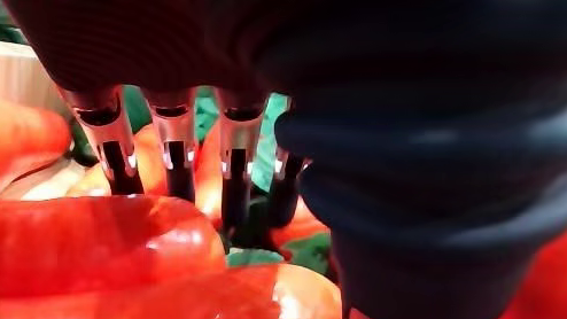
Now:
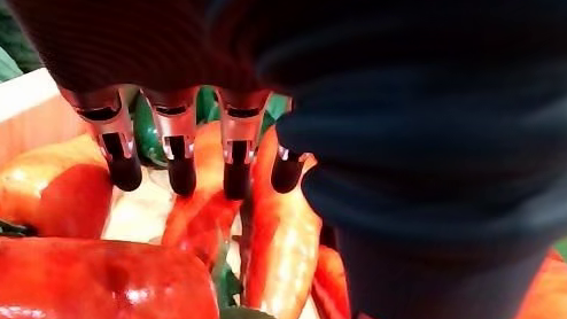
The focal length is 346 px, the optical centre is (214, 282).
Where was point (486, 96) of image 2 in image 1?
on the gripper
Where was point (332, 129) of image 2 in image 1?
on the gripper
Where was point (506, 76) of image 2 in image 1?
on the gripper
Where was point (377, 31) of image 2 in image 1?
on the gripper
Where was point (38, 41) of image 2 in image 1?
on the gripper
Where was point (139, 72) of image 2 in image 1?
on the gripper
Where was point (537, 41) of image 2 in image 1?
on the gripper
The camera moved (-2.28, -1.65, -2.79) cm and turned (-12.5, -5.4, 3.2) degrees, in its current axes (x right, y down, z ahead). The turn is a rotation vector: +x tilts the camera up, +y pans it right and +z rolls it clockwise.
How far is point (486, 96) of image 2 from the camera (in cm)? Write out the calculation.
In image 1: it moves with the camera, so can't triangulate
Estimated depth ≈ 4.5 cm
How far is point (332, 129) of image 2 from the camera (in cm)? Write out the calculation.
In image 1: it moves with the camera, so can't triangulate
Estimated depth ≈ 5.6 cm
